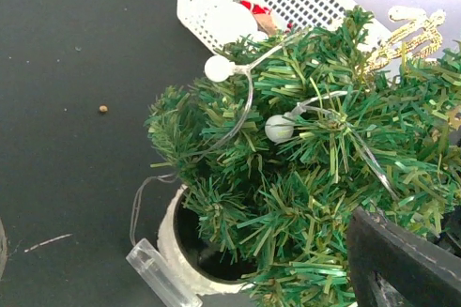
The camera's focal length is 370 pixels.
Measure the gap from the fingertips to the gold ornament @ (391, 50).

185 millimetres

